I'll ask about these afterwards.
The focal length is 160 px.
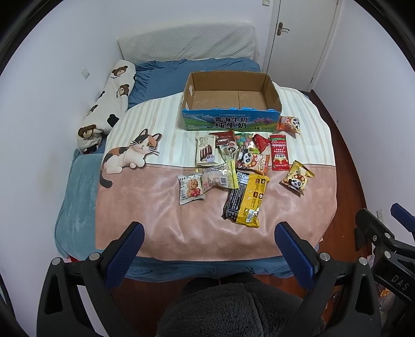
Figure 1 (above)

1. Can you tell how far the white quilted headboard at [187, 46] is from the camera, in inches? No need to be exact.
51
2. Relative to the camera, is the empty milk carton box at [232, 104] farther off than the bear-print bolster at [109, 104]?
No
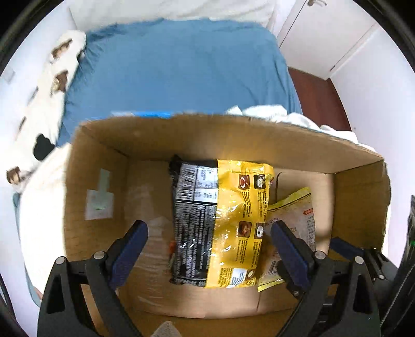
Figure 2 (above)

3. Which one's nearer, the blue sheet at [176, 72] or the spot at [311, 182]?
spot at [311, 182]
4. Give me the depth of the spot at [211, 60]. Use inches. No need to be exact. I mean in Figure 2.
30
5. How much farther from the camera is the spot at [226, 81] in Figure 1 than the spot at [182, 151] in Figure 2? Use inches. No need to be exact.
18
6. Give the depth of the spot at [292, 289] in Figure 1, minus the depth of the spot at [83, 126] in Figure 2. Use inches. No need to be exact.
30
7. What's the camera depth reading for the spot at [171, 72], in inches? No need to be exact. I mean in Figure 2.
28
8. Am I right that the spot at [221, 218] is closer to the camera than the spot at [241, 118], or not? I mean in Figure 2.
No
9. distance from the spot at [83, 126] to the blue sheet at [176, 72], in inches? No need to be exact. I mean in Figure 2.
32
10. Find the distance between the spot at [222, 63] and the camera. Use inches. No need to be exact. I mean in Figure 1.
52
